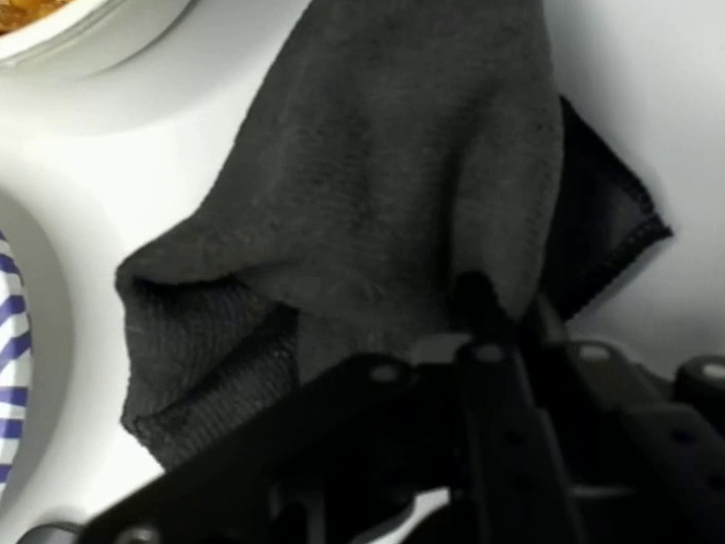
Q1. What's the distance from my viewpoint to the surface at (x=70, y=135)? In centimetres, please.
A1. about 24.6 cm

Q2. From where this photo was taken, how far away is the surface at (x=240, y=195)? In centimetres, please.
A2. about 18.2 cm

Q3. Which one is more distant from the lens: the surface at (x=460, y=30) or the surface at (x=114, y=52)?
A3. the surface at (x=114, y=52)

